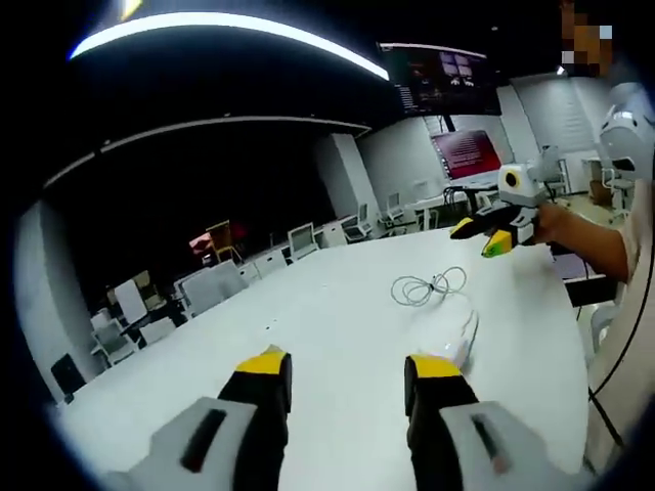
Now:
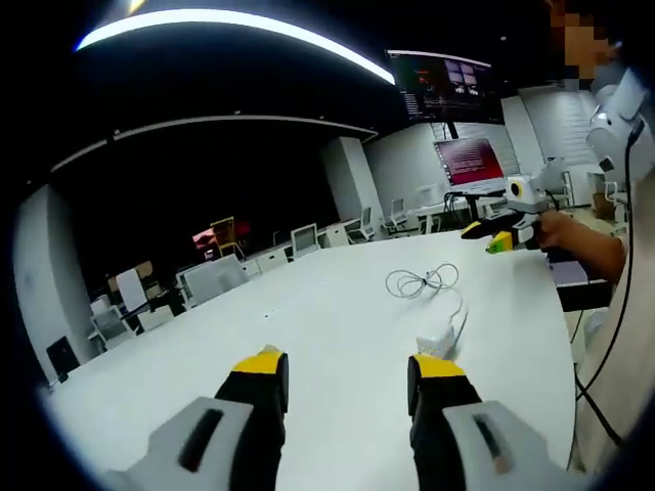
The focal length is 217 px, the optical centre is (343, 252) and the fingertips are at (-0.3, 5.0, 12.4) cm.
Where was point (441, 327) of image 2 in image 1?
[454, 341]
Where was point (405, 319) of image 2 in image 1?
[411, 328]
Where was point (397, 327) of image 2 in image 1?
[402, 337]
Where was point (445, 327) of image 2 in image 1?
[458, 339]
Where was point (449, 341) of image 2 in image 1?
[463, 354]
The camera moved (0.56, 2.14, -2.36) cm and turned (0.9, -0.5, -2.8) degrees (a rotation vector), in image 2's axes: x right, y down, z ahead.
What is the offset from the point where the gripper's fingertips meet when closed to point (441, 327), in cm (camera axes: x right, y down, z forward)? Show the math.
In image 1: (454, 341)
Lens distortion: too large to triangulate
Depth by eye ≈ 23.0 cm
Right of the camera ≈ 11.8 cm
Down from the camera ≈ 9.0 cm
From the fingertips = (right, down, depth) − fingertips = (11.8, 9.0, 23.0) − (-0.3, 5.0, 12.4) = (12.1, 4.0, 10.6) cm
Between the fingers? no
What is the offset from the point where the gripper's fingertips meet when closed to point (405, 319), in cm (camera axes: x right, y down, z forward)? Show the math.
In image 1: (411, 328)
Lens distortion: too large to triangulate
Depth by eye ≈ 33.5 cm
Right of the camera ≈ 10.3 cm
Down from the camera ≈ 11.1 cm
From the fingertips = (right, down, depth) − fingertips = (10.3, 11.1, 33.5) − (-0.3, 5.0, 12.4) = (10.6, 6.1, 21.1) cm
Between the fingers? no
